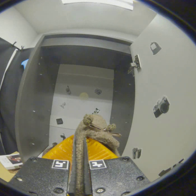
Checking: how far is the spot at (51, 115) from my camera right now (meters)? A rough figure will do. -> 0.46
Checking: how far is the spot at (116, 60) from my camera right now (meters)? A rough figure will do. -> 0.43
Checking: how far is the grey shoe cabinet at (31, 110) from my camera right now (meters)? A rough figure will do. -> 0.27
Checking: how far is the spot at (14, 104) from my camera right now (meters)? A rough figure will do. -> 0.56
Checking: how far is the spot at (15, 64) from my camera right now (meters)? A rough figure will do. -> 0.61
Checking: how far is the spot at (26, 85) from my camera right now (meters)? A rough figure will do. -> 0.23
